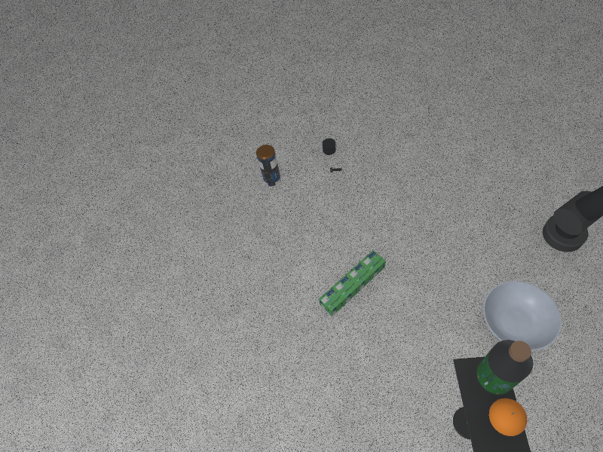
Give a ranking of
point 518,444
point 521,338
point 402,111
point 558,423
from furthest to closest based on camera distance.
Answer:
point 402,111, point 521,338, point 558,423, point 518,444

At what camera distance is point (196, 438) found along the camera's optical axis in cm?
106.4

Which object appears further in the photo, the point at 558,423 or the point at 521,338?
the point at 521,338

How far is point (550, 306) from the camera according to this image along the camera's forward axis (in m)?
1.101

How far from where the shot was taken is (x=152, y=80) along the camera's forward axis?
172.5 centimetres

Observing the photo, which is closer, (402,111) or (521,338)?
(521,338)

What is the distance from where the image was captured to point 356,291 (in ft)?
3.933

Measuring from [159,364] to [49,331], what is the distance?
32.9 centimetres

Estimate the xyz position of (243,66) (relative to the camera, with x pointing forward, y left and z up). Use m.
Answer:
(1.714, 0.210, 0.580)

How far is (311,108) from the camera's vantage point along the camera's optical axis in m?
1.570

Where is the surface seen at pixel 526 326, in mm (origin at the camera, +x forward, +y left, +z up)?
(1118, -534, -239)

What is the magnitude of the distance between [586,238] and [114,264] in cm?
125.6

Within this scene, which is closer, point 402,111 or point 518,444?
point 518,444

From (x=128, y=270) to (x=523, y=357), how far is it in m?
1.016

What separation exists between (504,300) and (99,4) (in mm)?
1977

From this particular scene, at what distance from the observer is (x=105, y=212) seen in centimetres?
142.8

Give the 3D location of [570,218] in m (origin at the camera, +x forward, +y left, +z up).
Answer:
(1.118, -0.638, 0.019)

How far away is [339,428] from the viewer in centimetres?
104.6

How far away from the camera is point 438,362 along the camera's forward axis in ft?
3.604

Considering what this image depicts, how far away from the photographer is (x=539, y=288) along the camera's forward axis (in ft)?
3.655

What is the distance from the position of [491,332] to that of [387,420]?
32.5 cm

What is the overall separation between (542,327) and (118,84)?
5.183 ft

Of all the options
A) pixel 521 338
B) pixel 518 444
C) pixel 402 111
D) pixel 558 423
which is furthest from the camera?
pixel 402 111
